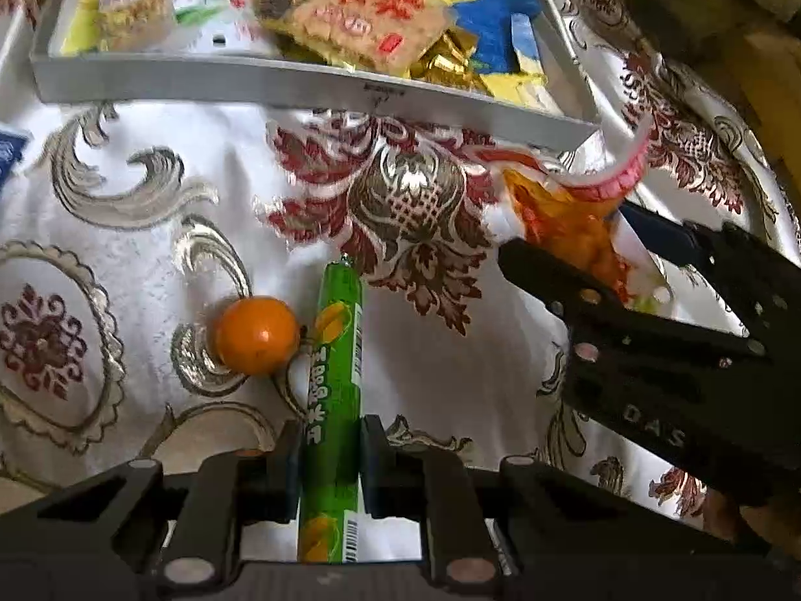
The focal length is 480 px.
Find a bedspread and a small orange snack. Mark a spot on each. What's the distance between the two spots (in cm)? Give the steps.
Bedspread: at (138, 214), depth ≈ 18.7 cm
Small orange snack: at (256, 330), depth ≈ 18.4 cm
Offset across the image ≈ 7.1 cm
Depth offset = 18.7 - 18.4 = 0.3 cm
Total distance = √(offset across the image² + depth offset²) = √(7.1² + 0.3²) = 7.1 cm
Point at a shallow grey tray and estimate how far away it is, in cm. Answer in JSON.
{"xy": [94, 76], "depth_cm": 19.3}
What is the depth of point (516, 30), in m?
0.328
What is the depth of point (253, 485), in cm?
9.7
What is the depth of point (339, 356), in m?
0.160
